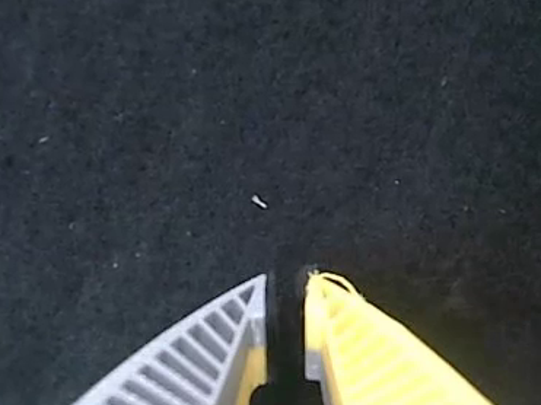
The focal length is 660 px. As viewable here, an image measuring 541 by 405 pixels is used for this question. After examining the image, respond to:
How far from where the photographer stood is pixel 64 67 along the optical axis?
0.450 feet

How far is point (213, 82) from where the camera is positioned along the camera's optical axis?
138mm

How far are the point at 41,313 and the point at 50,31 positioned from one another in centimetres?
5.7

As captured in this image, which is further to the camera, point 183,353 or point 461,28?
point 461,28

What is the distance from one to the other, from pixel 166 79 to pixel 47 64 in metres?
0.024

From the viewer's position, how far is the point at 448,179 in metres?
0.137

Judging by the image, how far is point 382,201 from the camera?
0.450 feet

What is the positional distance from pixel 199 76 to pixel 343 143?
0.033m

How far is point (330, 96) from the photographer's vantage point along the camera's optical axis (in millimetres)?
138

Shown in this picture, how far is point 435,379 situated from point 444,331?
0.134 ft

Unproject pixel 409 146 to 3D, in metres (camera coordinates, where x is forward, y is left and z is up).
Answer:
(0.138, -0.029, 0.012)

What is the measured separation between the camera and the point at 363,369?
4.06 inches

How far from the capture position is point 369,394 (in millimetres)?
98

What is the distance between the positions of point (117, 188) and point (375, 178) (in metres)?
0.053

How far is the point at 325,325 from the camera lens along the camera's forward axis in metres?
0.116

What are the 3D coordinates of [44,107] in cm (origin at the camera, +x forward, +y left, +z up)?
(13.7, 4.6, 1.9)

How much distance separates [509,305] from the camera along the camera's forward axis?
0.448 ft

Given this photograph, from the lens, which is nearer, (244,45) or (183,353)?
(183,353)

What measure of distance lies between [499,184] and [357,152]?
1.21 inches

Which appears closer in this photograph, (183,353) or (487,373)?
(183,353)

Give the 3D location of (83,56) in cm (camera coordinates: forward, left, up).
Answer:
(13.7, 3.8, 3.0)
